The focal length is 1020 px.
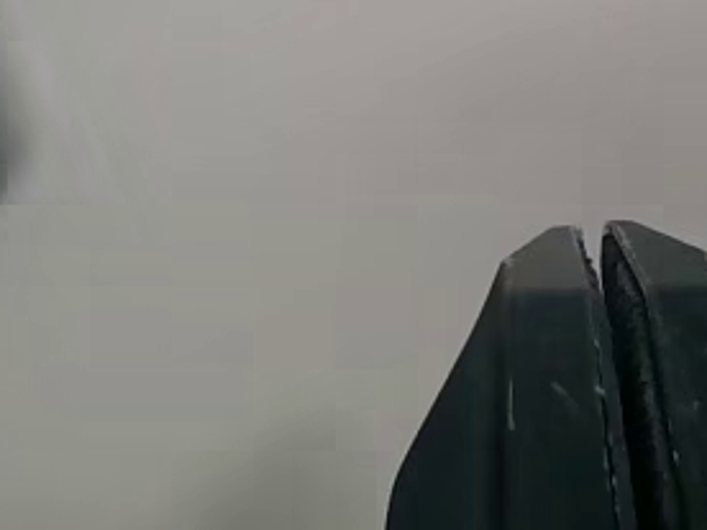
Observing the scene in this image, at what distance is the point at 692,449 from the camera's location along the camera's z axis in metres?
0.06

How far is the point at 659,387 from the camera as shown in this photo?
6.7 centimetres

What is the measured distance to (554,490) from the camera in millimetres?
62

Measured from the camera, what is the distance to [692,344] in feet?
0.23

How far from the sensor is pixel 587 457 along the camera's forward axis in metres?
0.06

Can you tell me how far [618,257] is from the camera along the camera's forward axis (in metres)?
0.08

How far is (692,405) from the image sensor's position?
65 millimetres

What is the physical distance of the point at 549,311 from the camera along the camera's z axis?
0.244 feet
